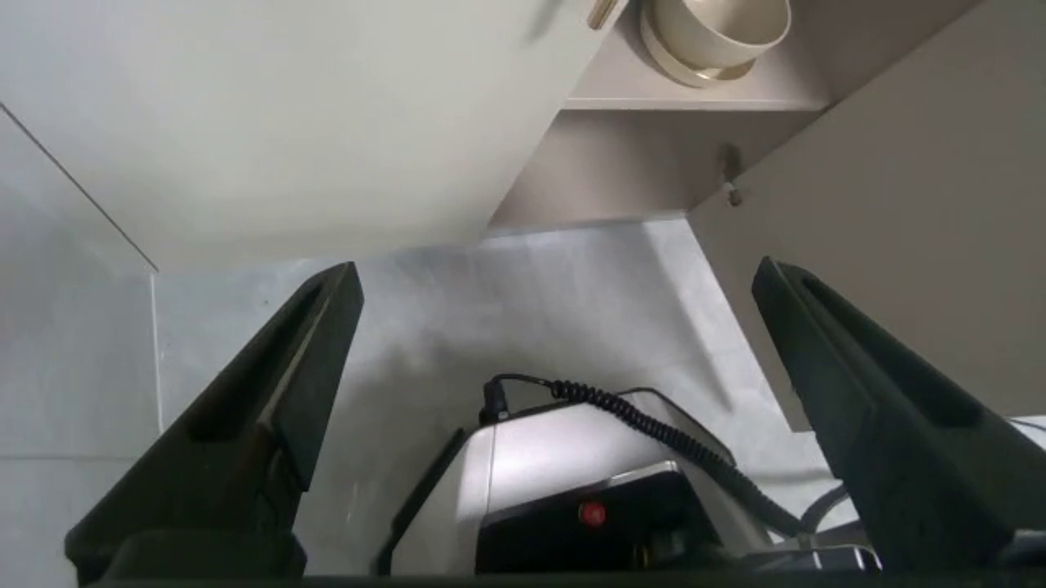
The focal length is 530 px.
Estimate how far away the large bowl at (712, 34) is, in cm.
54.7
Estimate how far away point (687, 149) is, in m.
0.86
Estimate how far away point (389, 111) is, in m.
0.43
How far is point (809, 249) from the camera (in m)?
0.70
